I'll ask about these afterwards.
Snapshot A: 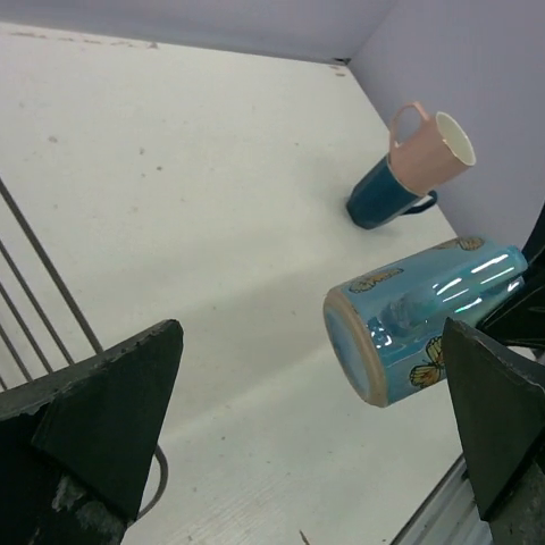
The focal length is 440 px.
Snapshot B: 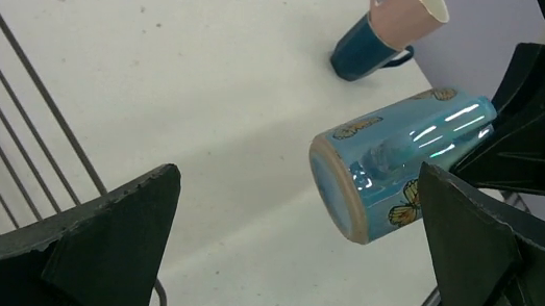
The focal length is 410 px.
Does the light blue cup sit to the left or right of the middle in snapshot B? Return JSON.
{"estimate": "right"}
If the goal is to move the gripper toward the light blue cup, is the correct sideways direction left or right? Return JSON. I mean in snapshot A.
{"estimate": "right"}
